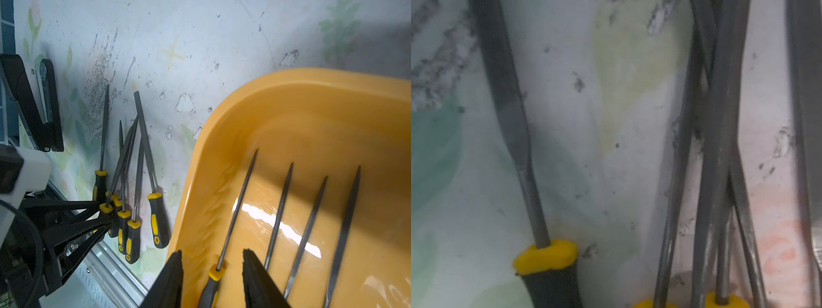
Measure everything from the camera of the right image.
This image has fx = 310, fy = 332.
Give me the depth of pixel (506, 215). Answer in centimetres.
9.5 cm
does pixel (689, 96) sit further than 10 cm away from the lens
no
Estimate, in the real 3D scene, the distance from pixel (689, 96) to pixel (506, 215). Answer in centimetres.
5.9 cm
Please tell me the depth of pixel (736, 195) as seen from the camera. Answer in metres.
0.082 m
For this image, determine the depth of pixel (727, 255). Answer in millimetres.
84 mm
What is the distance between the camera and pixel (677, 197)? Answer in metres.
0.086 m
